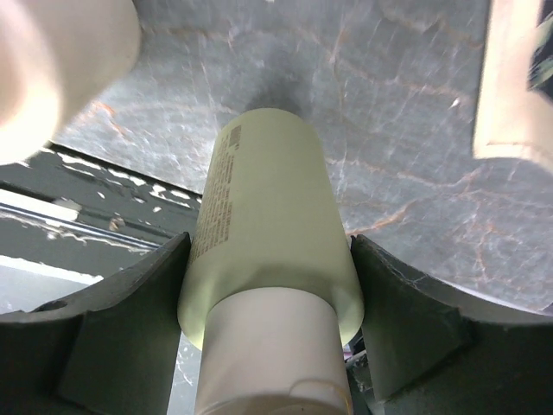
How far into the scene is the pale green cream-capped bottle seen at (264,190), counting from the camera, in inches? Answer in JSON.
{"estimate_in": 5.2}
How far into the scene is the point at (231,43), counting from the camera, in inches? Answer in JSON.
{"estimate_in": 8.4}
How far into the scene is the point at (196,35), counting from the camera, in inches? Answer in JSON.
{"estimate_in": 8.2}
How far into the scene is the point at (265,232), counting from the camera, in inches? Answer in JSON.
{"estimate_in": 4.5}
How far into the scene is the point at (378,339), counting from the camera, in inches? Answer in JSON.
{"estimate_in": 4.4}
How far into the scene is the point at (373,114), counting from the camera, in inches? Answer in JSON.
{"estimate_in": 9.9}
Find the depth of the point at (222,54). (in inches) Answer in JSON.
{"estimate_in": 8.5}
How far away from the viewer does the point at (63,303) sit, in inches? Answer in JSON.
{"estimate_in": 3.1}
